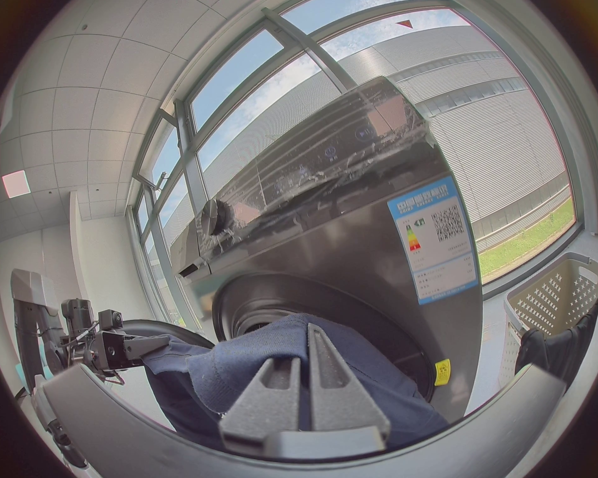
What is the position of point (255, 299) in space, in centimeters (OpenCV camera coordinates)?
(-7.3, 10.1, 25.7)

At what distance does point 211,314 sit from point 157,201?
8.197ft

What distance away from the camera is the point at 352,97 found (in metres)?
0.13

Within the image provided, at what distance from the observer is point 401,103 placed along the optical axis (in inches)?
4.16

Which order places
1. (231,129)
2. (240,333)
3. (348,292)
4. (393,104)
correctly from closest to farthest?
(393,104) < (348,292) < (240,333) < (231,129)

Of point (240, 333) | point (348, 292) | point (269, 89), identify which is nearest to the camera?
point (348, 292)

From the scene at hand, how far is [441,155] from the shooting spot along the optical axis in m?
0.10

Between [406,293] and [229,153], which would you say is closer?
[406,293]

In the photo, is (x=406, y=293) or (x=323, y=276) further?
(x=323, y=276)

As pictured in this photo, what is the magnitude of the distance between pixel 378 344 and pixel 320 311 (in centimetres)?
8.6

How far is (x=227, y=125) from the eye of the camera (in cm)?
119.4

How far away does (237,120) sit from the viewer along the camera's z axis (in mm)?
1140

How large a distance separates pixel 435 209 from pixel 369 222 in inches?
2.47

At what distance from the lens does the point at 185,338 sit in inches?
11.23

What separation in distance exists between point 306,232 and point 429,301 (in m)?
0.15

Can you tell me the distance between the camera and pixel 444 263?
11.8cm

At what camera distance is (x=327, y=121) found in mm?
146

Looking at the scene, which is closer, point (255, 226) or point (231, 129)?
point (255, 226)

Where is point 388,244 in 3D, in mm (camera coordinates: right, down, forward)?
(84, 5, 141)

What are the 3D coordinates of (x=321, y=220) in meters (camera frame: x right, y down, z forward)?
(0.023, -0.019, 0.167)

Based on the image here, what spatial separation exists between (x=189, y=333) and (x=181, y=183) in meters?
1.84

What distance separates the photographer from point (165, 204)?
1818 millimetres

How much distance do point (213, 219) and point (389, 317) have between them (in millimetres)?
266
